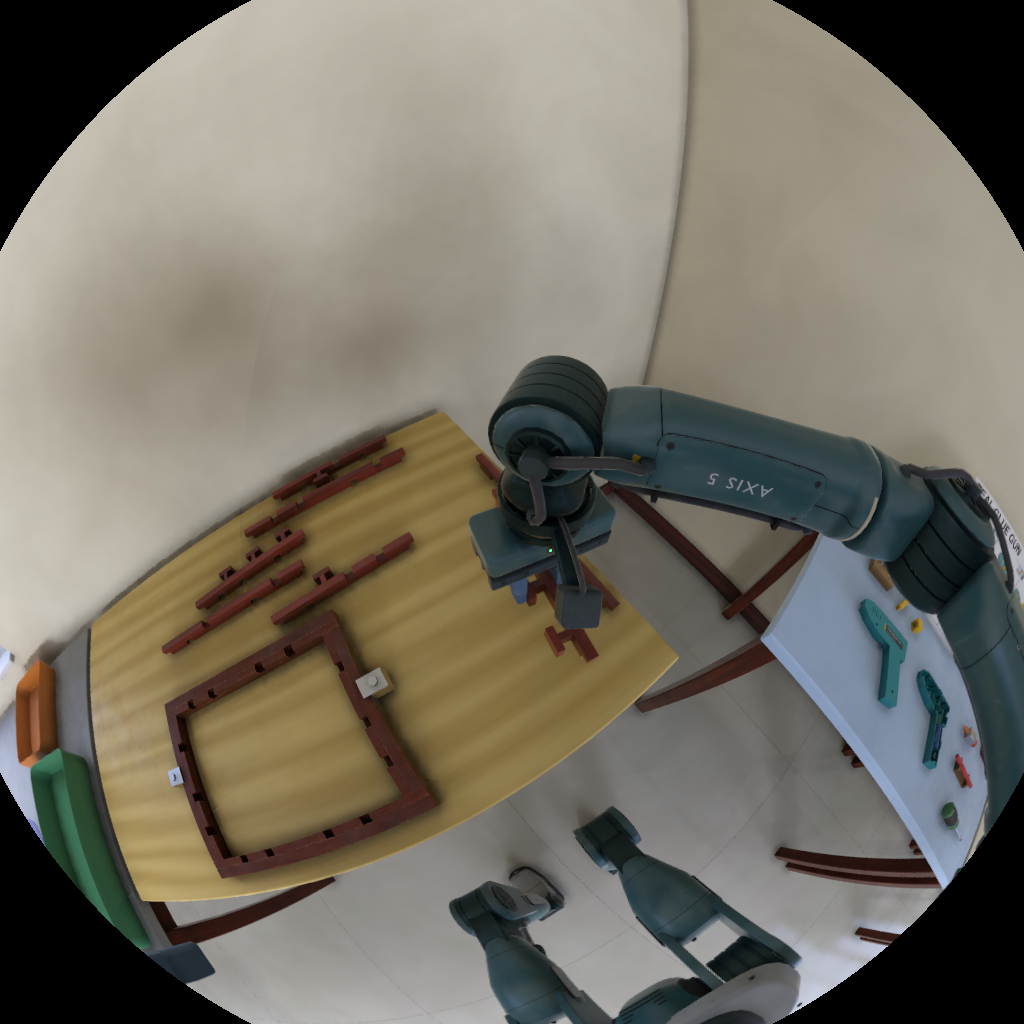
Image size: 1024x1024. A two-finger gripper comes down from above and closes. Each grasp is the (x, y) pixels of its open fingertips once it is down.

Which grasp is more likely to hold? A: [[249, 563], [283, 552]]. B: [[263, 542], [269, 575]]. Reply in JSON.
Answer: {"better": "B", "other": "too_narrow"}

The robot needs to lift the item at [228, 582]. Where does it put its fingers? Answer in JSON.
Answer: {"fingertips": [[233, 561], [245, 593]]}

